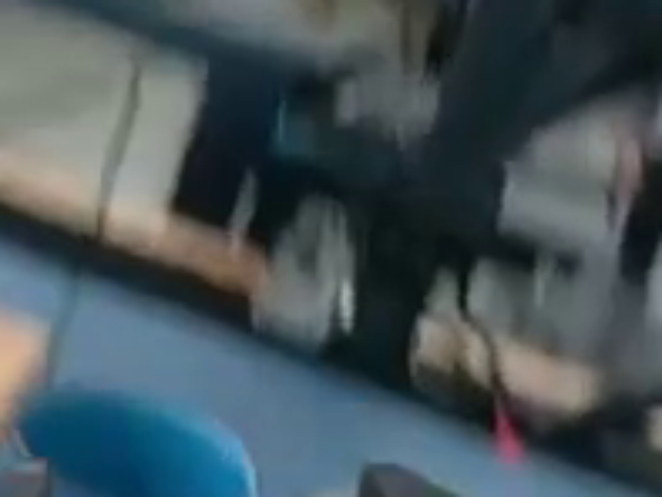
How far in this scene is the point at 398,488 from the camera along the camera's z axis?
10.0 cm

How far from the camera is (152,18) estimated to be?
105.5 cm

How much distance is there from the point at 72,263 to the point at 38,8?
429 millimetres

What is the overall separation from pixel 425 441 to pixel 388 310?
98 millimetres

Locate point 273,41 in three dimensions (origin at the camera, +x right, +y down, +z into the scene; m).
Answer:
(-0.060, -0.198, 1.073)

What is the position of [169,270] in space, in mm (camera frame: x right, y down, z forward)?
(-113, 15, 749)

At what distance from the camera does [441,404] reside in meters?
0.74

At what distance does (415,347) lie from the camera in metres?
0.75

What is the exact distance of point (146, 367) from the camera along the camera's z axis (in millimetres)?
635

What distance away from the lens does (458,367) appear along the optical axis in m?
0.77

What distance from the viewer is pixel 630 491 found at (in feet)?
2.40

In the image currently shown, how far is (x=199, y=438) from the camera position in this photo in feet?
1.23

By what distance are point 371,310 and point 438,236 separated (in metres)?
0.07

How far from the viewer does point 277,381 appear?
688 mm

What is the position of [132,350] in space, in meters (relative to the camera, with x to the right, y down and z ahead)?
(-0.121, 0.062, 0.651)
